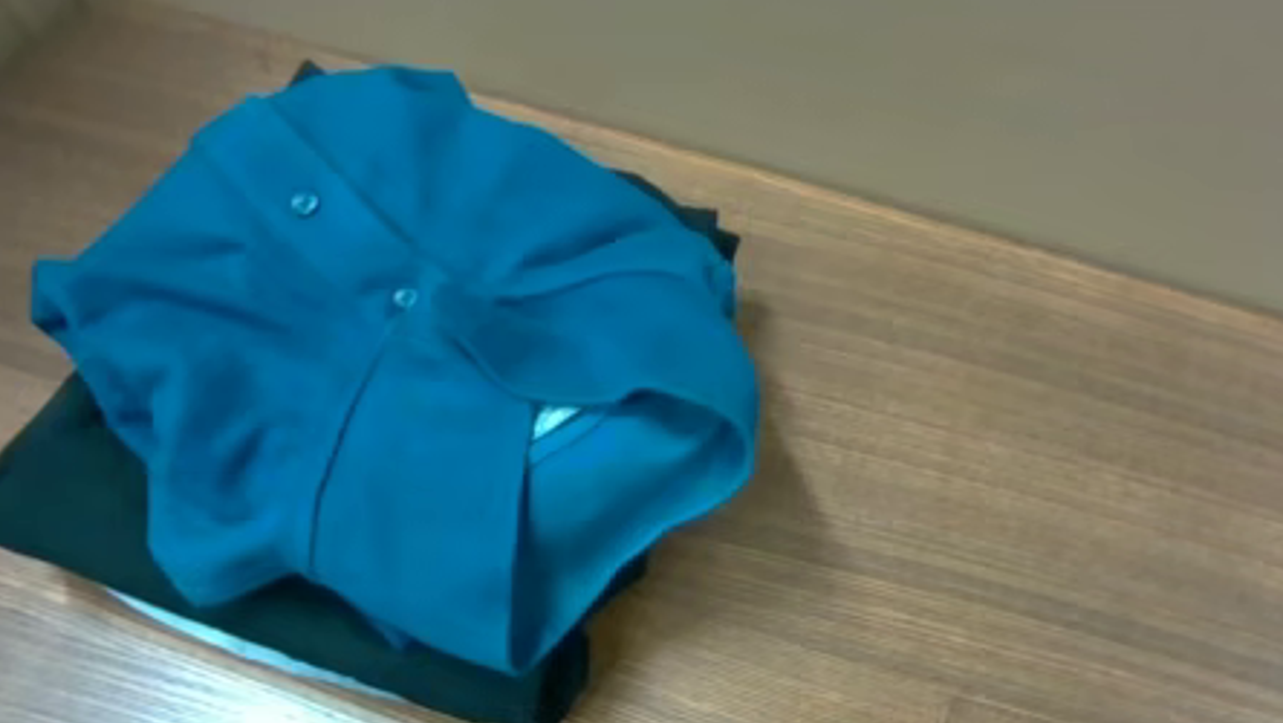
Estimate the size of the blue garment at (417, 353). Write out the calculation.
Physical size ≈ 23.7 cm
Opposite edges: (163, 567), (622, 182)
Apparent size = √((622 - 163)² + (567 - 182)²) = 599 px
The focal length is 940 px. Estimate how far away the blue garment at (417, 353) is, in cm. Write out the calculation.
Depth = focal length × physical size / apparent size = 940 × 23.7 / 599 = 37.2 cm
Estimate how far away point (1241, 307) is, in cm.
53.8
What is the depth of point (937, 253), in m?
0.54
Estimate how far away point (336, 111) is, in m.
0.40
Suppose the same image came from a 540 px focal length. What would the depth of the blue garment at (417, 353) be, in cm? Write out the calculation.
Depth = focal length × physical size / apparent size = 540 × 23.7 / 599 = 21.4 cm
